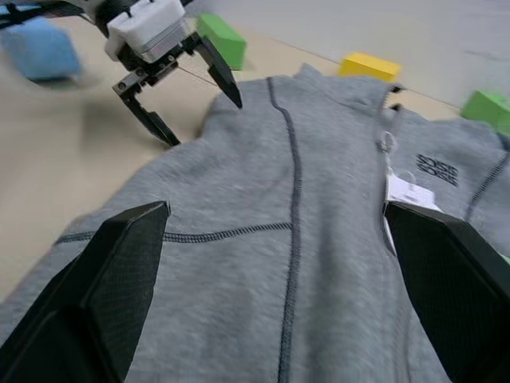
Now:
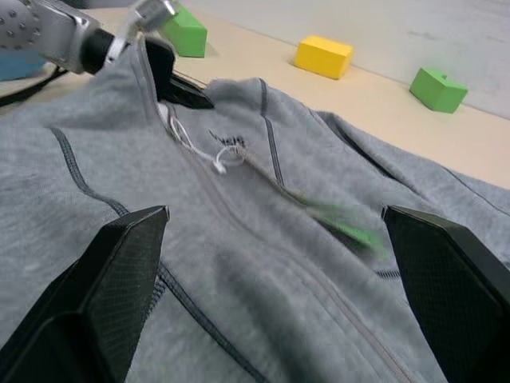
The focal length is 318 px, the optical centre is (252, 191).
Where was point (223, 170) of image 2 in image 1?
moved
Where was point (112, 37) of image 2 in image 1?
moved
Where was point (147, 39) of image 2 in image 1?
moved
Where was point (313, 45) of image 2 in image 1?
[358, 62]
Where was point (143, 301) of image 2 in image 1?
on the gripper
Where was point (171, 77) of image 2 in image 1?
moved
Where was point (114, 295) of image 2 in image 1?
on the gripper
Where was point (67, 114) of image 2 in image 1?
moved
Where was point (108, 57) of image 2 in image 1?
moved
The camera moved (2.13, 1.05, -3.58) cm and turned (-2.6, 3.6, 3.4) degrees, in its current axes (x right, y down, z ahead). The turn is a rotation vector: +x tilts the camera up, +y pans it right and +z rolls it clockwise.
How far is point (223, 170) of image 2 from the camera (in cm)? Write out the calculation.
Same point in image 1: it moved, so can't triangulate
Estimated depth ~ 25.4 cm
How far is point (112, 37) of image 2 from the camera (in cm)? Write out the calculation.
Same point in image 1: it moved, so can't triangulate
Estimated depth ~ 29.1 cm
